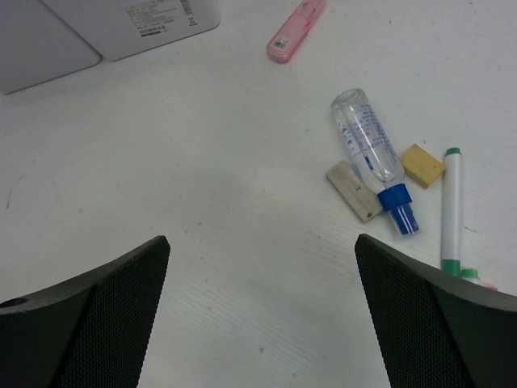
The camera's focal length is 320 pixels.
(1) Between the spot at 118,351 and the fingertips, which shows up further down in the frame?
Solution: The spot at 118,351.
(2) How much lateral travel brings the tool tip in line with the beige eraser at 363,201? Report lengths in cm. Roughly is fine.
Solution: 8 to the right
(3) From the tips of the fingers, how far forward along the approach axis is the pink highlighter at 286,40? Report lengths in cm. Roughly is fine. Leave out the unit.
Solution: 24
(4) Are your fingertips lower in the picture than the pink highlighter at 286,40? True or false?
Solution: True.
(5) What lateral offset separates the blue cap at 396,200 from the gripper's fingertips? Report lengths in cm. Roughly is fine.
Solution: 10 to the right
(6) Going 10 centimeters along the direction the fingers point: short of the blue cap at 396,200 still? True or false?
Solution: False.
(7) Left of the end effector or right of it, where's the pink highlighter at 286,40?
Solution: right
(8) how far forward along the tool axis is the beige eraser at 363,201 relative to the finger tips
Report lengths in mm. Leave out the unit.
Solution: 84
